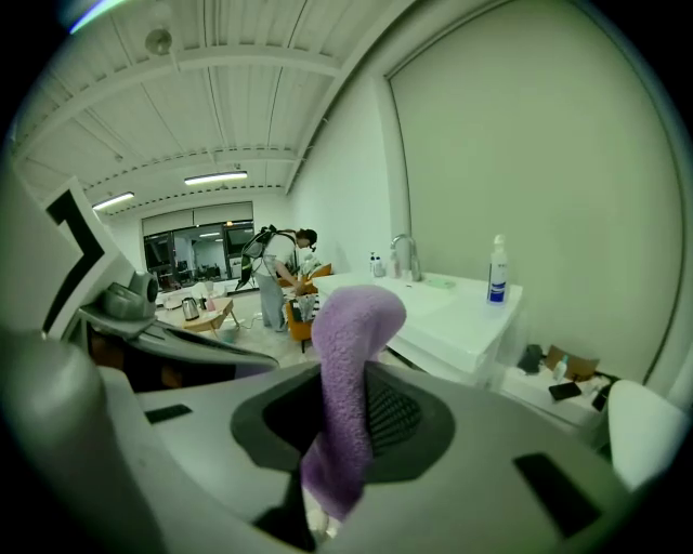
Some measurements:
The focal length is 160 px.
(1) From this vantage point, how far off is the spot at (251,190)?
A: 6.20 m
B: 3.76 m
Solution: B
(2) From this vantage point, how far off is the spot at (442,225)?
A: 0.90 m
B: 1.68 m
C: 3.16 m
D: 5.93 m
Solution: A
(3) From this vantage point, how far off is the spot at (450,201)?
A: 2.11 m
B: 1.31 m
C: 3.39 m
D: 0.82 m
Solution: D
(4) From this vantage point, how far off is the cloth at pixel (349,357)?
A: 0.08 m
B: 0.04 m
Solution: A
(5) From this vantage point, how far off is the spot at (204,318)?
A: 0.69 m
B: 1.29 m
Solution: B
